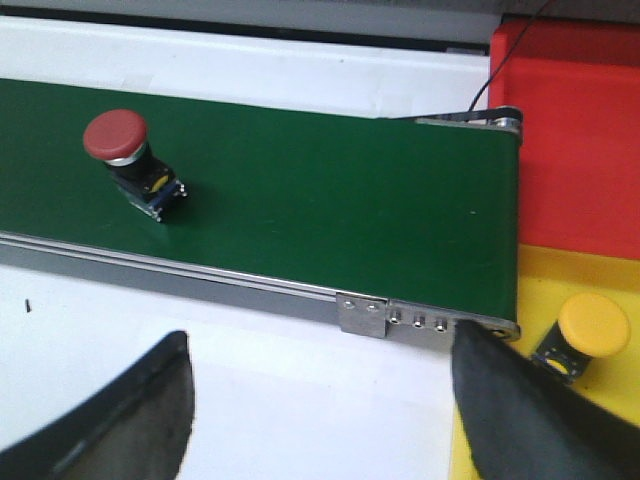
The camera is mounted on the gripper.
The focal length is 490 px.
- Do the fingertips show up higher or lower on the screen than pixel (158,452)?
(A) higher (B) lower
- A
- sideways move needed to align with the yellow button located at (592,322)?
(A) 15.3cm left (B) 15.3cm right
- B
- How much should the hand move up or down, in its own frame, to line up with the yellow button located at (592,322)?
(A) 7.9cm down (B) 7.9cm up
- A
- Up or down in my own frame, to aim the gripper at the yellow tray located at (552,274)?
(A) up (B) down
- B
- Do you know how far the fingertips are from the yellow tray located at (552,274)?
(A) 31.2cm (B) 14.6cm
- A
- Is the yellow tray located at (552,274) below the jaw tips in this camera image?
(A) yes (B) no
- B
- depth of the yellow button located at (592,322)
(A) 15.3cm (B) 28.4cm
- B
